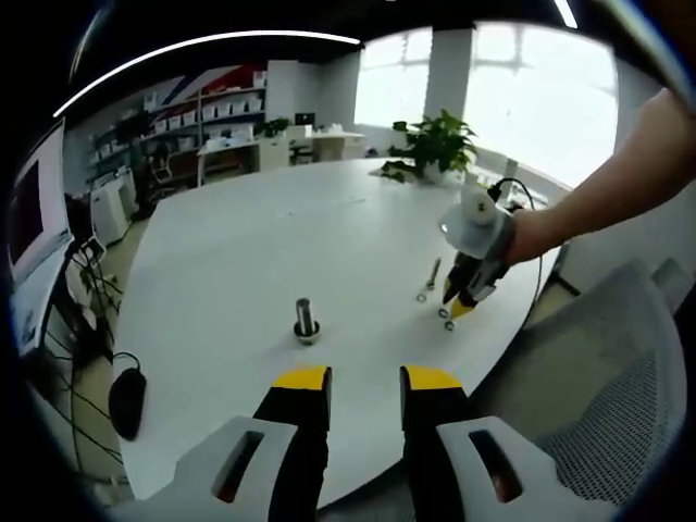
Input: Which one is less deep in the scene, the surface at (x=425, y=232) or the surface at (x=336, y=189)? Answer in a sentence.
Output: That would be the surface at (x=425, y=232).
Input: Please tell me the depth of the surface at (x=272, y=170) as seen from the camera. Answer in a sentence.
Output: It's roughly 1.038 m from the lens.
Input: please estimate depth for the surface at (x=347, y=145)
Answer in a sentence.
Output: I'd estimate 2.705 m.
